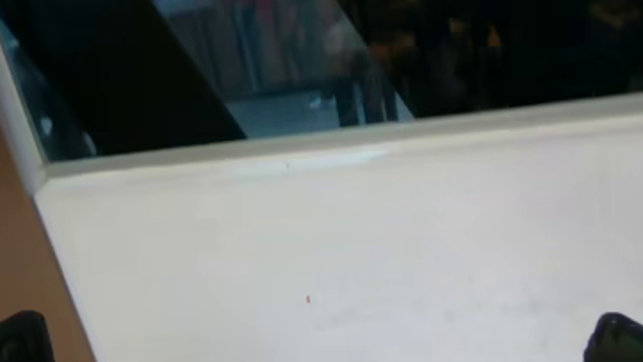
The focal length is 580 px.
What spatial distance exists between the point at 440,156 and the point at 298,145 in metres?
0.174

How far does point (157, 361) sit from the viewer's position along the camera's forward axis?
0.852m

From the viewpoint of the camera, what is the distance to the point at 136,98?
78.6 centimetres

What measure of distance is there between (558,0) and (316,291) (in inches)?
17.95

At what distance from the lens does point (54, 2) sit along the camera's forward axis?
29.65 inches

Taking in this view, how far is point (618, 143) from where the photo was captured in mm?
609

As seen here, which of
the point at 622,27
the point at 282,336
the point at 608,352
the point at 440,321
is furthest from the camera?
the point at 282,336

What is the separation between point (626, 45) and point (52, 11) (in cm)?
72.4

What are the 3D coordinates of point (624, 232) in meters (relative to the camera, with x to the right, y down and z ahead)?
(0.334, 0.056, 0.645)

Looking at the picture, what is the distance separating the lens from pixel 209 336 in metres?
0.815

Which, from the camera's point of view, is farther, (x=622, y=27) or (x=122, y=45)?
(x=122, y=45)

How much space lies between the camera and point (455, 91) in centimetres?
71.0

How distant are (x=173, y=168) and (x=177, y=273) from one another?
150 mm

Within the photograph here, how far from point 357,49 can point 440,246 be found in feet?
0.854

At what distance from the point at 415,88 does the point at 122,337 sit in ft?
1.794

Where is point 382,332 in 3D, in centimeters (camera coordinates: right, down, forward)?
(7.7, 19.2, 75.7)

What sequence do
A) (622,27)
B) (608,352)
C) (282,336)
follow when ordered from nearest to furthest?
(608,352), (622,27), (282,336)

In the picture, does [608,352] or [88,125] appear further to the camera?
[88,125]

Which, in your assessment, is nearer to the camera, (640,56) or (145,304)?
(640,56)

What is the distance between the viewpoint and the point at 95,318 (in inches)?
33.22

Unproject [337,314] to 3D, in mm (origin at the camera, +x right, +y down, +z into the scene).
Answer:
(20, 171, 760)

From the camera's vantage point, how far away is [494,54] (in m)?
0.685

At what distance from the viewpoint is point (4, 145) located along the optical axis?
73.7 cm
